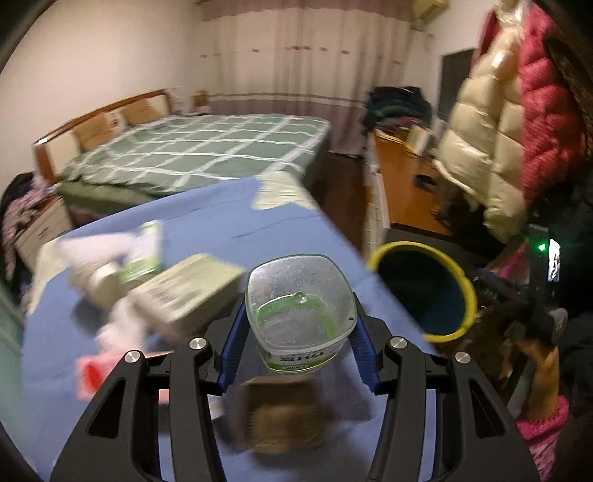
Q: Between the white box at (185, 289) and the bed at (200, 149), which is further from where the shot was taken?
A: I'd go with the bed.
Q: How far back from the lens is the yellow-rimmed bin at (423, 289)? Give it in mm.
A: The camera is 456 mm from the yellow-rimmed bin at (423, 289).
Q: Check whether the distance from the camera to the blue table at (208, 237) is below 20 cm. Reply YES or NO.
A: NO
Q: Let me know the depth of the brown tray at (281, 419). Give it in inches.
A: The depth is 6.5 in.
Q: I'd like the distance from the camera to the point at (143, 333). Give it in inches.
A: It's about 8.0 in away.
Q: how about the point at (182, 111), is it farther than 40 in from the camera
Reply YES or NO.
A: YES
